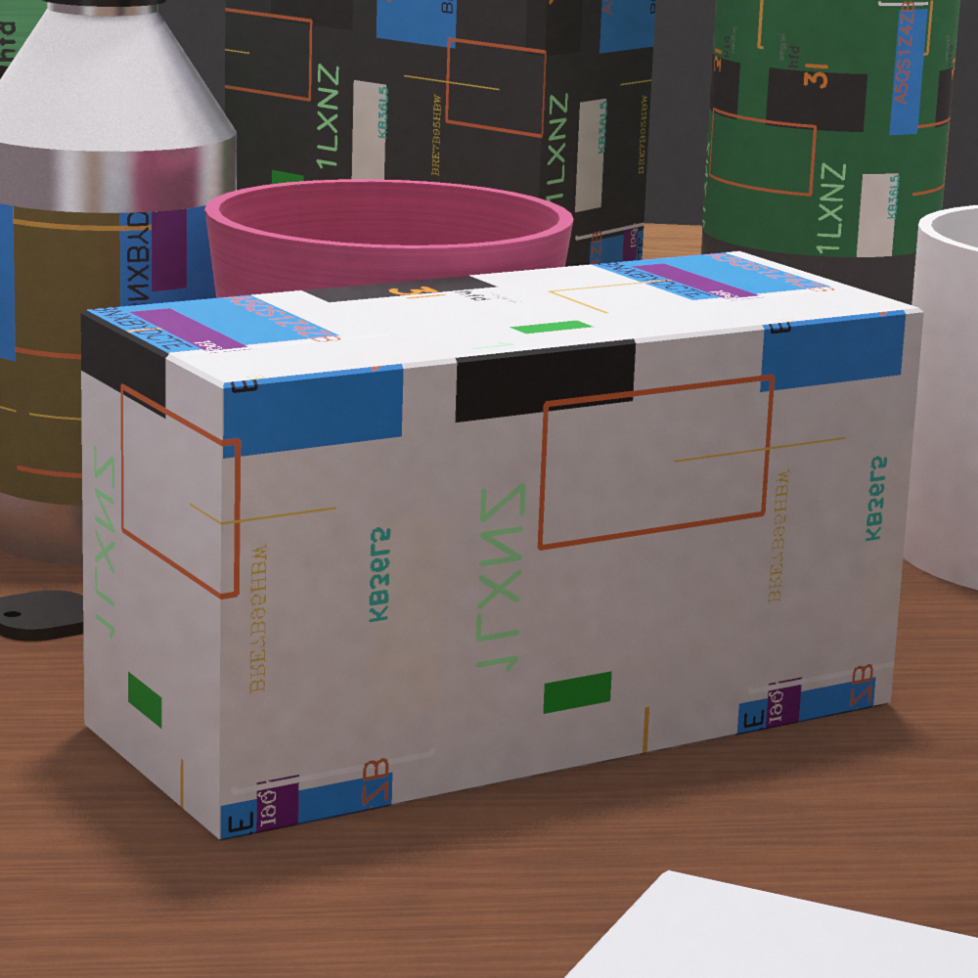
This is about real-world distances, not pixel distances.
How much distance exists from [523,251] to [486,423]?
8.3 cm

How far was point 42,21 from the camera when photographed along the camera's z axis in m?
0.620

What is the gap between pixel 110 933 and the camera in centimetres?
44.4

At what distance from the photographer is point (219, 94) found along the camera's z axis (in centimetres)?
127.3

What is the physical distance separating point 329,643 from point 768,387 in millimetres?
105

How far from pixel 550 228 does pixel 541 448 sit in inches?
4.48

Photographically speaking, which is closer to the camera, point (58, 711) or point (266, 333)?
point (266, 333)

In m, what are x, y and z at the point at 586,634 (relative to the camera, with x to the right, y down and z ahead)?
(0.019, 0.028, 0.512)

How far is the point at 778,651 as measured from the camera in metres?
0.539

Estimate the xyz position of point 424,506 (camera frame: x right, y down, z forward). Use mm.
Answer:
(-12, 3, 484)

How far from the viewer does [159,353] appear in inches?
18.80

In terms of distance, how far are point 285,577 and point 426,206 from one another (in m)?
0.173

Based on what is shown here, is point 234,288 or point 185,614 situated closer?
point 185,614

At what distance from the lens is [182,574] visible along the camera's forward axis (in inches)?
18.90

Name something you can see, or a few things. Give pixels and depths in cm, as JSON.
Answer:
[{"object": "box", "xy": [485, 526], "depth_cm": 49.3}]

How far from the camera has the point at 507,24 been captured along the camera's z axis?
83.7cm

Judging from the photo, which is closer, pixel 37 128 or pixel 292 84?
pixel 37 128

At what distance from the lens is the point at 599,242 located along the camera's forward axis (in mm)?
874
